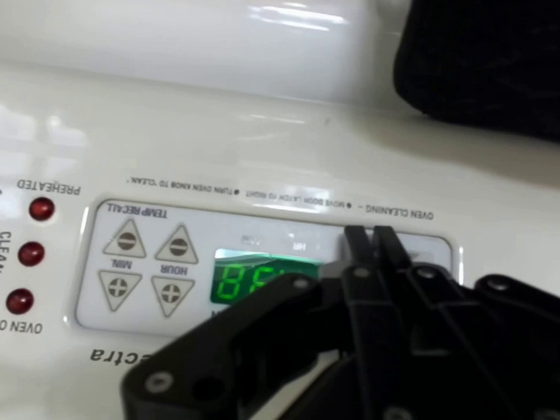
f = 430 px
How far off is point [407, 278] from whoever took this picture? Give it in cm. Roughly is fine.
about 12 cm

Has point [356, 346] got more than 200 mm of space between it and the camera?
no

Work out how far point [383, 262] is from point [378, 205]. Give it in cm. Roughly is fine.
about 4 cm

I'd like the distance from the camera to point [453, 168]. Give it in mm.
about 181 mm

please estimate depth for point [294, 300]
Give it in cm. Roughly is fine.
about 11 cm

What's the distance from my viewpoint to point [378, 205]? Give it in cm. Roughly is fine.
about 18 cm

